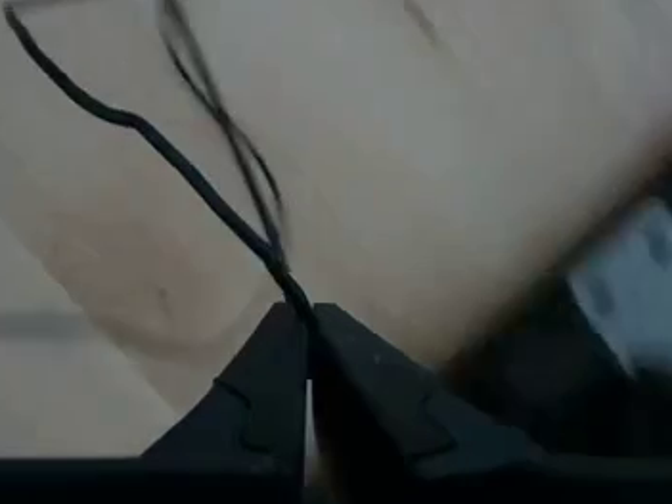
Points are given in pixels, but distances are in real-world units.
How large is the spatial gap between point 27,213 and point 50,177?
0.052ft

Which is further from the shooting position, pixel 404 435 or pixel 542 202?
pixel 542 202

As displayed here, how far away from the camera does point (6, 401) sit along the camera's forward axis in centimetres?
22.1

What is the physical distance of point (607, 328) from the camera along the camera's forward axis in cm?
20.5

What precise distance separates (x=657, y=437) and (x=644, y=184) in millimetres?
162

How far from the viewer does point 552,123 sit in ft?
0.86

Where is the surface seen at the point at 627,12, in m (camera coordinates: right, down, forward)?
(0.117, -0.098, 0.264)

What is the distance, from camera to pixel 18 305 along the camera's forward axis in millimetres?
217

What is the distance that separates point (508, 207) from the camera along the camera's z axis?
0.860 ft

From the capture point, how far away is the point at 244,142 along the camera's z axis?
0.23 m

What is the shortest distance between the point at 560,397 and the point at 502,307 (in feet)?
0.23

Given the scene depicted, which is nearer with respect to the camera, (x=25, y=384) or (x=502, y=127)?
(x=25, y=384)

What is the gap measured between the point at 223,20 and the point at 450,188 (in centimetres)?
11.0

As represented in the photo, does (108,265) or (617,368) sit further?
(108,265)

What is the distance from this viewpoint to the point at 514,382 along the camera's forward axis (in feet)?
0.73

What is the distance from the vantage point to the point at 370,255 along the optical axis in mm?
250

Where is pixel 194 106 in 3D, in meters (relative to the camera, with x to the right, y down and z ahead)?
(-0.053, -0.054, 0.224)

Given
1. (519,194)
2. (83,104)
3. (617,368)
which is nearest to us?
(617,368)

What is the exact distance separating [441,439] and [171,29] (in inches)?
7.75

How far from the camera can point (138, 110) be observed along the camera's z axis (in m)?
0.22

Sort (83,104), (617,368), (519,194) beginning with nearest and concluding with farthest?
(617,368)
(83,104)
(519,194)

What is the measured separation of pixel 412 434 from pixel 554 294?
7.42 inches

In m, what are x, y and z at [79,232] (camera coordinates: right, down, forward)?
(-0.095, -0.007, 0.220)
